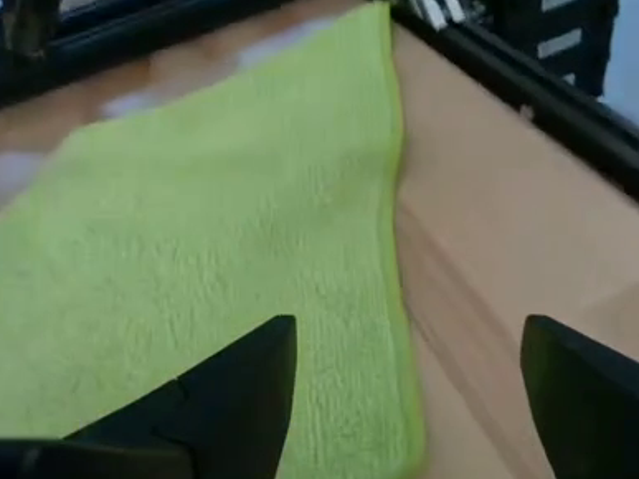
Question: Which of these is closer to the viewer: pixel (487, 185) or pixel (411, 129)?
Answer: pixel (487, 185)

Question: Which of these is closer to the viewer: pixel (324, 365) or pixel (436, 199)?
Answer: pixel (324, 365)

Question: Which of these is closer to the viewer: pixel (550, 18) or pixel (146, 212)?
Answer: pixel (146, 212)

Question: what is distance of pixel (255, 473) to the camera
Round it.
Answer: 0.08 meters

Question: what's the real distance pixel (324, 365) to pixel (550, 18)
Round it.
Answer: 0.43 meters

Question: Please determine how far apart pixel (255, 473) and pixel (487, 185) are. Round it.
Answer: 0.18 meters

